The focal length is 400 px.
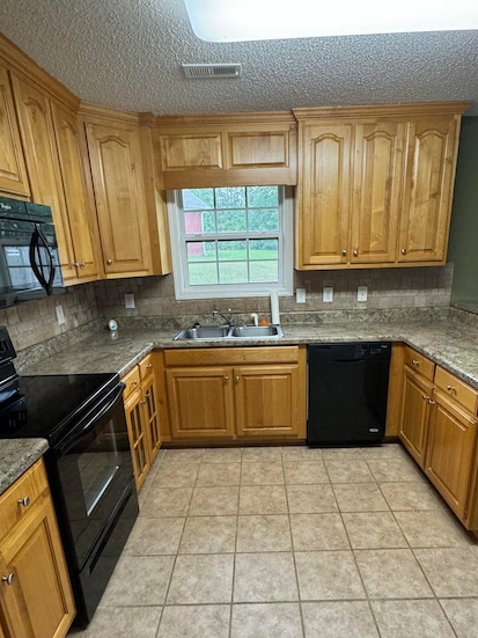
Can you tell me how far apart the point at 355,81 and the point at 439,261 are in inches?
52.5

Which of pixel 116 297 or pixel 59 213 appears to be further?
pixel 116 297

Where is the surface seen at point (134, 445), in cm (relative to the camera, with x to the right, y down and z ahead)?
(-64, 80, 242)

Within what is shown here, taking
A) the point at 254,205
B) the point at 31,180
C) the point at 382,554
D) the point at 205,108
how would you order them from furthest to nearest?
the point at 254,205 → the point at 205,108 → the point at 31,180 → the point at 382,554

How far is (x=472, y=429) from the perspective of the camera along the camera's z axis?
188 centimetres

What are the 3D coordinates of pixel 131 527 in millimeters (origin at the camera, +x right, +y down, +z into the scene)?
(-599, 1175, 2127)

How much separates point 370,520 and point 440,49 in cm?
244

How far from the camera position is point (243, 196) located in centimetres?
339

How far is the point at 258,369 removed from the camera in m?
2.90

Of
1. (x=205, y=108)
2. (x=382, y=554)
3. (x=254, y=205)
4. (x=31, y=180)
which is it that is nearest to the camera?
(x=382, y=554)

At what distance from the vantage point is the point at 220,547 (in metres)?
1.98

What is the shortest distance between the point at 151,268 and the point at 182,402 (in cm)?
103

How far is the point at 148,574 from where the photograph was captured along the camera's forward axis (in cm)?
182

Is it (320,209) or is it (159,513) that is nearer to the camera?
(159,513)

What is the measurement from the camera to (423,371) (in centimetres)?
251

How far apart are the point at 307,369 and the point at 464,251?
1.63 meters

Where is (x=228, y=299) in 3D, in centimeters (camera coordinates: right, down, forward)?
(-8, -13, 343)

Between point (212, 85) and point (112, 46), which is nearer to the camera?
point (112, 46)

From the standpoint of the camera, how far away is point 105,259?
2.95m

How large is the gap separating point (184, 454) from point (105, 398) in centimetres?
132

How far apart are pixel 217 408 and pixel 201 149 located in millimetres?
1857

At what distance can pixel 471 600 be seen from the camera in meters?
1.55

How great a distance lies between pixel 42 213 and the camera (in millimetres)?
2100
